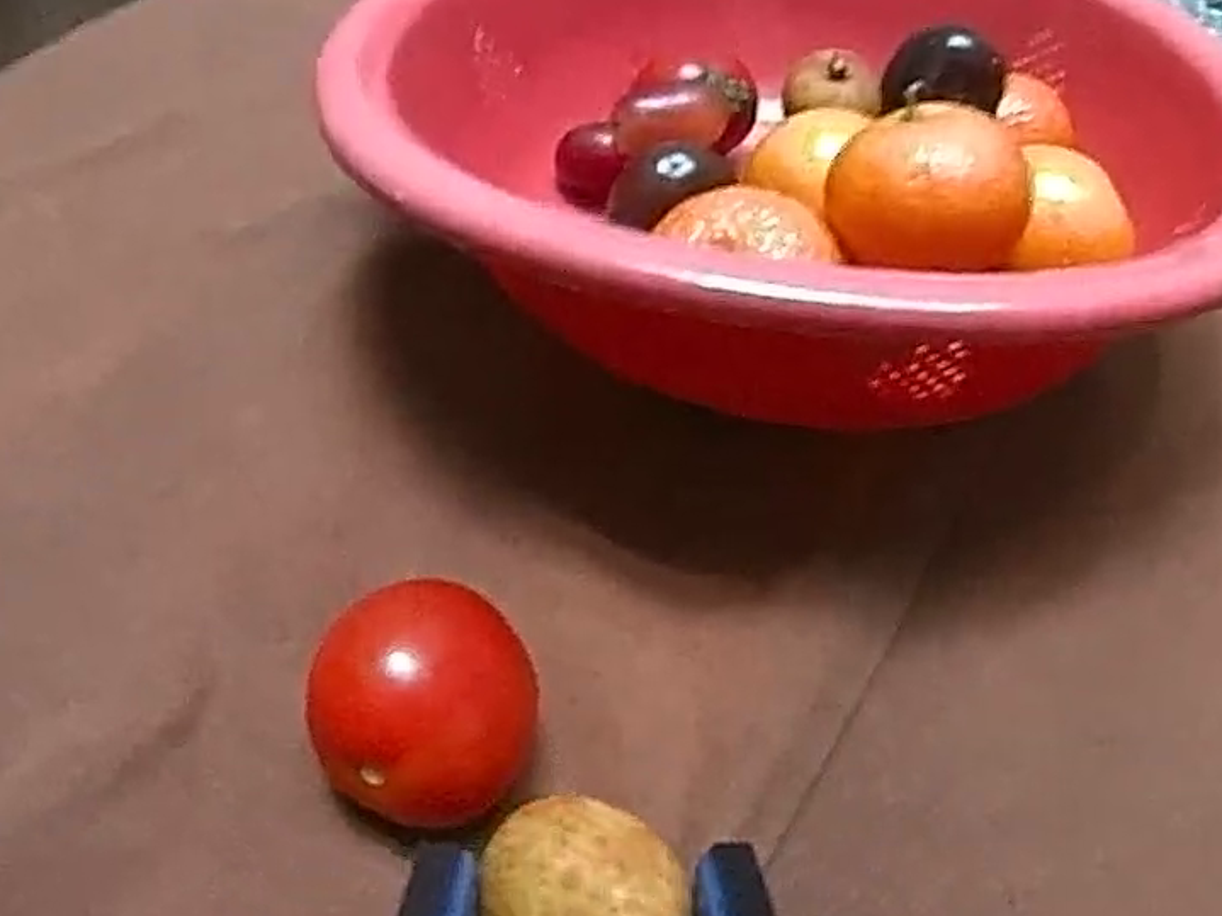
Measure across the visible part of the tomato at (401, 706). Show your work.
Actual size ≈ 3.1 cm
Opposite edges: (305, 706), (539, 706)
Size in the image = 539 - 305 = 234 px
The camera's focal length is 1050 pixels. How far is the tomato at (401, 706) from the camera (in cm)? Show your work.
Depth = focal length * actual size / size in the image = 1050 * 3.1 / 234 = 13.9 cm
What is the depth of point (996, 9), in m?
0.215
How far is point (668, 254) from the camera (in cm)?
12.9
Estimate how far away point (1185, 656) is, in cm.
15.2
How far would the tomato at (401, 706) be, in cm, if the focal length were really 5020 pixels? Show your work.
Depth = focal length * actual size / size in the image = 5020 * 3.1 / 234 = 66.5 cm
